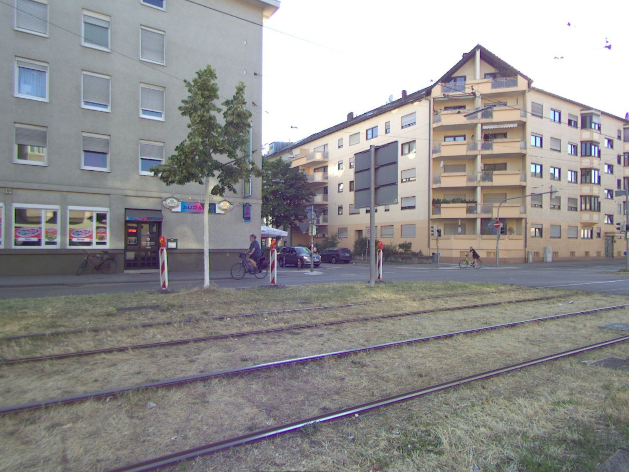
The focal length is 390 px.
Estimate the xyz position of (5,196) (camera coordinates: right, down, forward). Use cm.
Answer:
(-1295, -159, 1555)

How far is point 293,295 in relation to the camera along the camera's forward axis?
9.48 meters

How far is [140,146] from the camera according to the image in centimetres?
1866

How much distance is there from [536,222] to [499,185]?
513 centimetres

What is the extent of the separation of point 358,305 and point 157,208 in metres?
14.0

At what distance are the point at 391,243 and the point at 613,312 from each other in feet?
96.9

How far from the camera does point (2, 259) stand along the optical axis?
15.5m

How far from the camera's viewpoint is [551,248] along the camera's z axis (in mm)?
40157

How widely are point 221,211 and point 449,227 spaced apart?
25.3 metres

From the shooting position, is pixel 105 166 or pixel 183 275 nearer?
pixel 183 275

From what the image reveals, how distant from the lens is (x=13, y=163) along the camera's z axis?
51.5 feet

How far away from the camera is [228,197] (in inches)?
833

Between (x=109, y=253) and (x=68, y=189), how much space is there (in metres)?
3.24

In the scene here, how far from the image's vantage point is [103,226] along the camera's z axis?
1774cm

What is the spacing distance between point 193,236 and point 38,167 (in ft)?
24.2

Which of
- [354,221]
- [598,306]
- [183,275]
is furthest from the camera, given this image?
[354,221]

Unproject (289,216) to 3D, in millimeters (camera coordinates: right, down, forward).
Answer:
(-3081, -2383, 48093)

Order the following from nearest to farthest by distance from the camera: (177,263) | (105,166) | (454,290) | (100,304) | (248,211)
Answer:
(100,304), (454,290), (105,166), (177,263), (248,211)

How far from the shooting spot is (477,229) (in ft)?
125

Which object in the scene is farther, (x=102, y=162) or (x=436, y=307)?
(x=102, y=162)

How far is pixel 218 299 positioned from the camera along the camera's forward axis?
8627 millimetres

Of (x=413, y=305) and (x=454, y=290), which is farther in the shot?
(x=454, y=290)

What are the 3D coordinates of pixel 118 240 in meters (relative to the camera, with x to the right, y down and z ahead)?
(-9.36, 0.23, 17.97)
